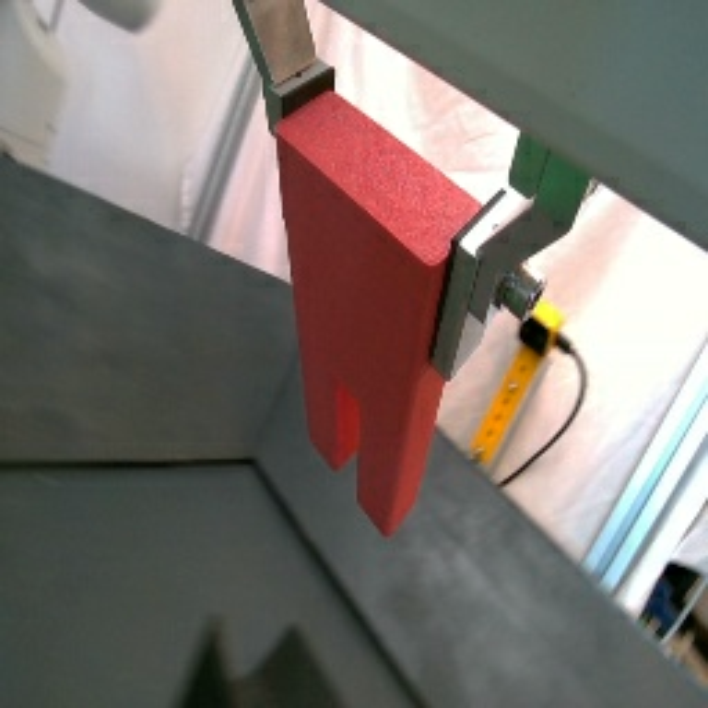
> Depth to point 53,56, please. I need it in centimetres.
About 52.7 cm.
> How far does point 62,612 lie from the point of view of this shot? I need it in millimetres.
300 mm from the camera.
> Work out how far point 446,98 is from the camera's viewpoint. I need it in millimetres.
Around 774 mm.
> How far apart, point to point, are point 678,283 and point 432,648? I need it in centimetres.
It comes to 45.0 cm.
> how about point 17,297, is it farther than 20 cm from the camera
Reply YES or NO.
YES.
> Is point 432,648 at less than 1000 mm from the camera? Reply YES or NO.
YES.
